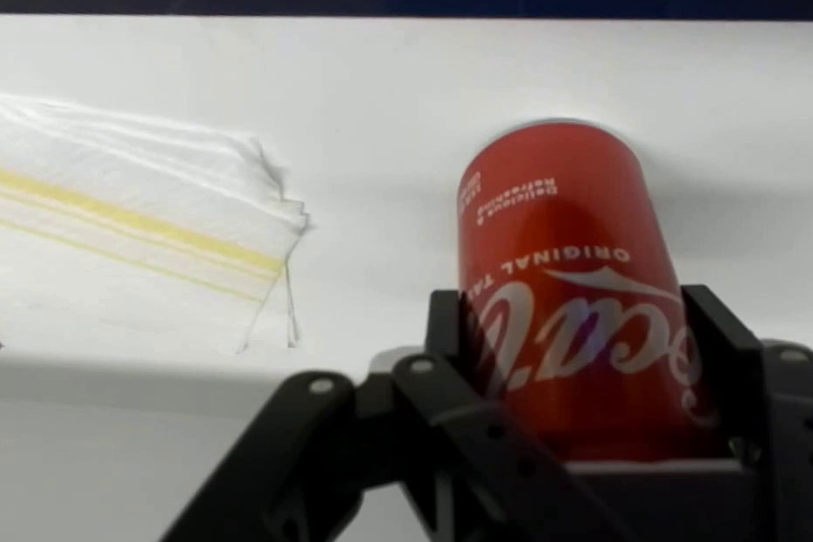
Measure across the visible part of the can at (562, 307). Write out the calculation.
True size ≈ 5.0 cm
Edge pixels: (472, 334), (675, 275)
Size in the image = √((675 − 472)² + (334 − 275)²) = 211 px
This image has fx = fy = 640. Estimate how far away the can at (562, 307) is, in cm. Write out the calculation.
Distance from the camera = focal length × true size / size in the image = 640 × 5.0 / 211 = 15.2 cm
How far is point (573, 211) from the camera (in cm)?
15.4
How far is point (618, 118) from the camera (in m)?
0.18
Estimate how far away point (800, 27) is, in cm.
14.9
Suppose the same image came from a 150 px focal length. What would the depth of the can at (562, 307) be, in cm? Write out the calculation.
Distance from the camera = focal length × true size / size in the image = 150 × 5.0 / 211 = 3.6 cm
